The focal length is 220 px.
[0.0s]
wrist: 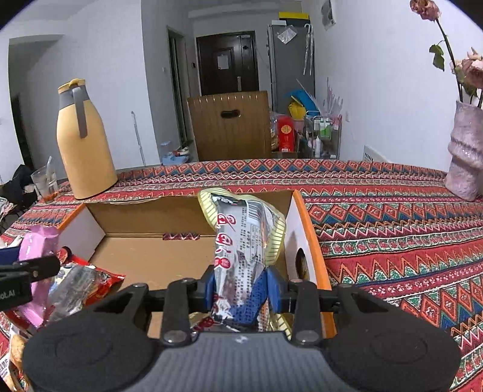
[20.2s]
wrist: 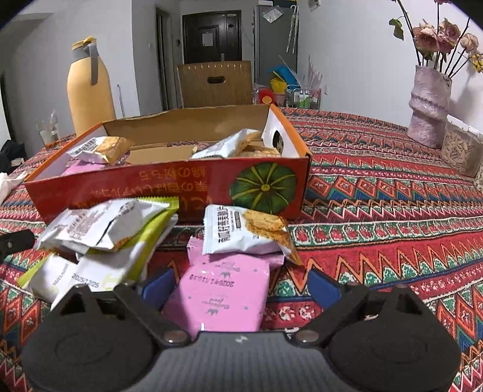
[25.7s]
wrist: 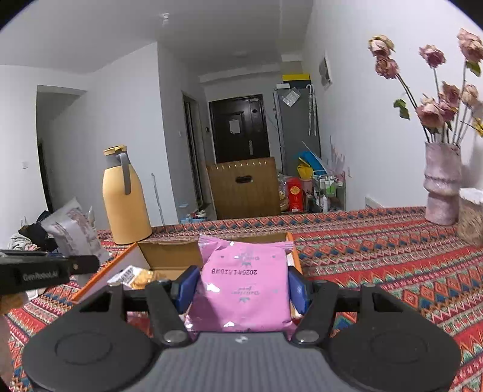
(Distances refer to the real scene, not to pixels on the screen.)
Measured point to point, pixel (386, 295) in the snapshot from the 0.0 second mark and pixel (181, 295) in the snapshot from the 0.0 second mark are 229 mm apart.
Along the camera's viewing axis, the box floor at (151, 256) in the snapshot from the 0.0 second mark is 289 mm out.
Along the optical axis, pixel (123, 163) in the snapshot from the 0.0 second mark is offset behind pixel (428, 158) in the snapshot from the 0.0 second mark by 2043 mm.
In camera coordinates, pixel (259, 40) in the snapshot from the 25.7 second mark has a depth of 2670 mm.
